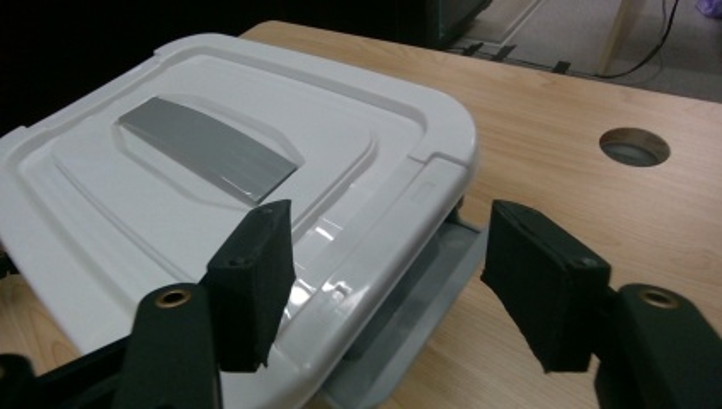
Between the point at [416, 17] and the point at [406, 69], the greater distance from the camera belongs to the point at [416, 17].
The 3D distance between the point at [409, 385] and the point at [584, 309] comes to 0.170 m.
In camera coordinates, the point at [584, 309] has a depth of 0.070 m.
